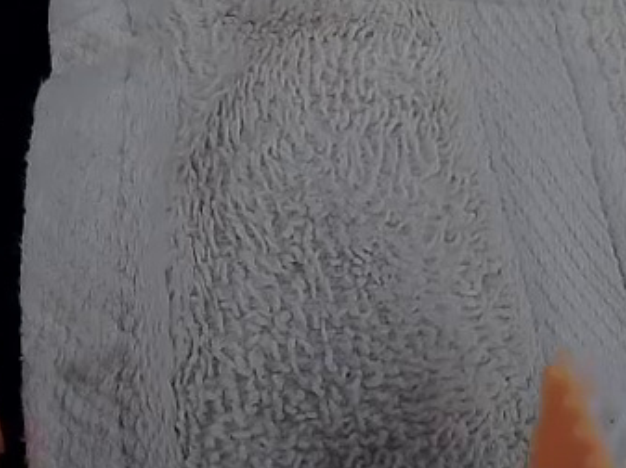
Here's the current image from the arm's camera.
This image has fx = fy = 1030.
lens-to-pixel (229, 214) distance: 12.6 centimetres.
distance camera to pixel (383, 184): 13.3 centimetres.
measured distance pixel (238, 95) to pixel (383, 184): 2.2 centimetres.
